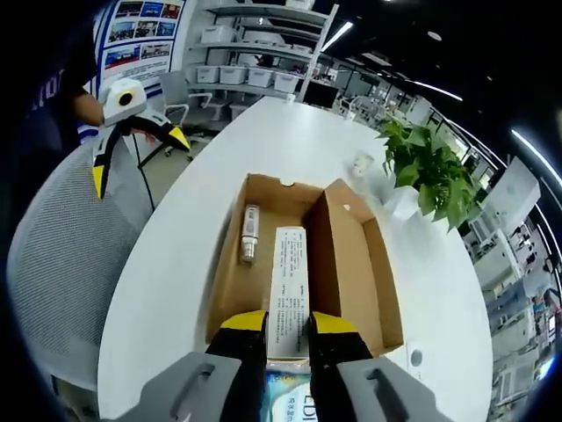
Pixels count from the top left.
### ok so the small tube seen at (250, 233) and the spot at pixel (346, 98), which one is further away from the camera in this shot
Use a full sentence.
Looking at the small tube seen at (250, 233) and the spot at pixel (346, 98), the one further back is the spot at pixel (346, 98).

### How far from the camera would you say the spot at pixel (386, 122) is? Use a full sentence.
The spot at pixel (386, 122) has a depth from the camera of 45.0 cm.

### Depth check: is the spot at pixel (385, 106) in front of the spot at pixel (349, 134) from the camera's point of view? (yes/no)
No.

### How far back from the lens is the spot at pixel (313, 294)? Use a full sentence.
From the lens, the spot at pixel (313, 294) is about 28.7 cm away.

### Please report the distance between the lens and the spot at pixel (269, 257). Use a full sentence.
Along the camera's viewing axis, the spot at pixel (269, 257) is 33.2 cm out.

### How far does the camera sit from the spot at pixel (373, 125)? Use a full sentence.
In camera coordinates, the spot at pixel (373, 125) has a depth of 466.8 cm.

